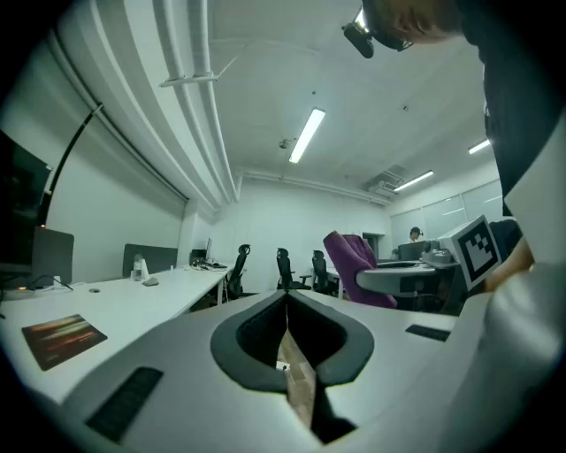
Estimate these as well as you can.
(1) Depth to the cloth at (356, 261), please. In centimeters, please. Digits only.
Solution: 16.5
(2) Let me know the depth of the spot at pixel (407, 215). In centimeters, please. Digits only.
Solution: 339.1
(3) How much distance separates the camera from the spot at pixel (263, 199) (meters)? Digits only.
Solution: 3.210
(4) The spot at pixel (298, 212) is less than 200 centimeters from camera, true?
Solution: No
